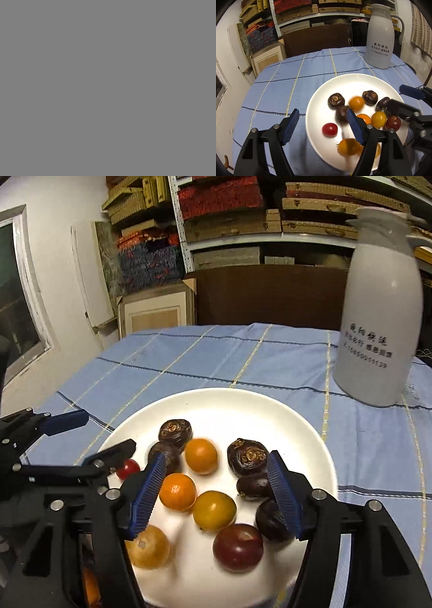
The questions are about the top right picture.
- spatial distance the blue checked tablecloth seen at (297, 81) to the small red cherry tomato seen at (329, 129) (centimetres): 23
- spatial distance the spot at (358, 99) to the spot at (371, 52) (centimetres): 25
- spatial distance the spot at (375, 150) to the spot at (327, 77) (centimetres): 28
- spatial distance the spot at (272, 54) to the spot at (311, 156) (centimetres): 117
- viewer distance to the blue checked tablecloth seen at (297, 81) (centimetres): 31
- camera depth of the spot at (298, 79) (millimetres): 320
